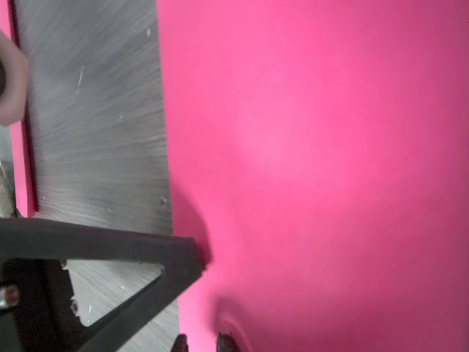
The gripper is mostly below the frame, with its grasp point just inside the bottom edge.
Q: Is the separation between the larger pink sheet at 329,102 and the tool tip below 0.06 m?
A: no
